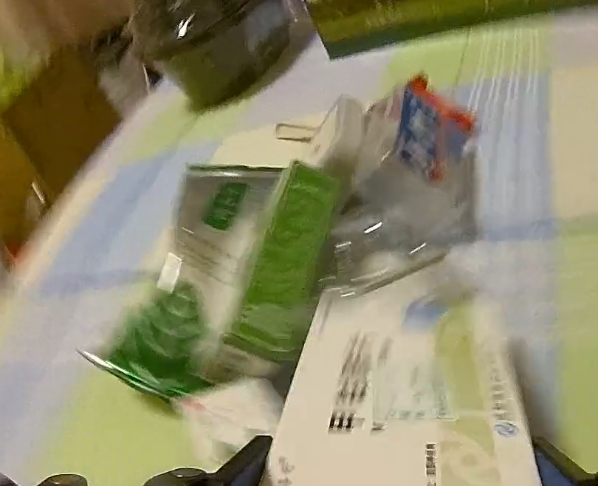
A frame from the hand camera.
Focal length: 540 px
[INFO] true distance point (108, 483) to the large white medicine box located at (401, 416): 20.4 cm.
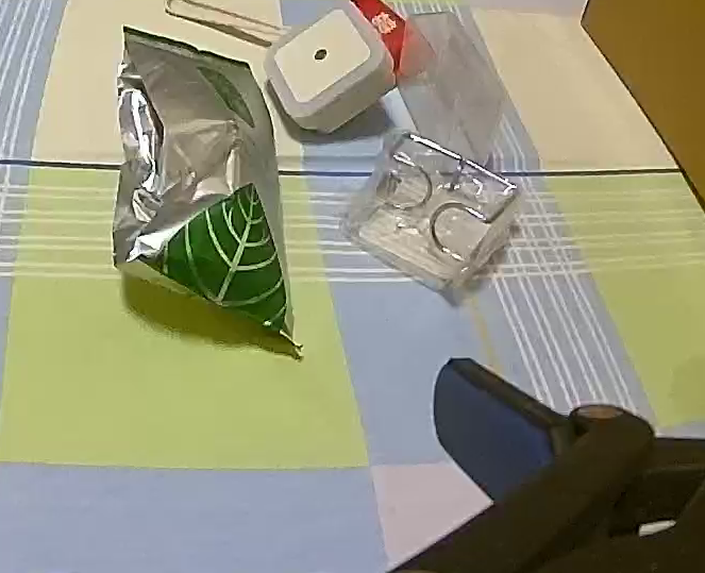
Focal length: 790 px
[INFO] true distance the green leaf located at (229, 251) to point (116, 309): 5.8 cm.
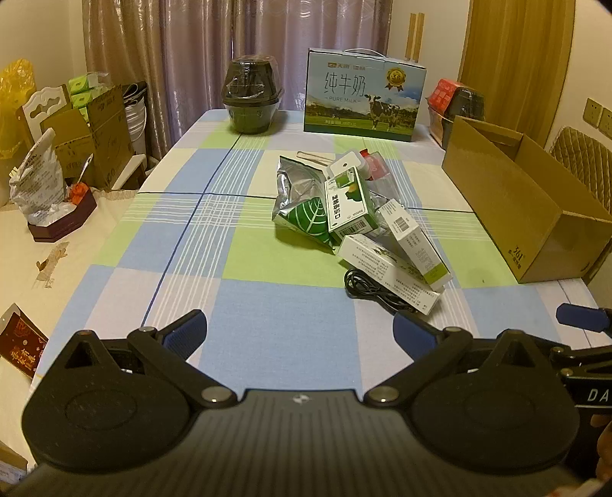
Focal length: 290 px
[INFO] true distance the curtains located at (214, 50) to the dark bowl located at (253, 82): 107.2 cm.
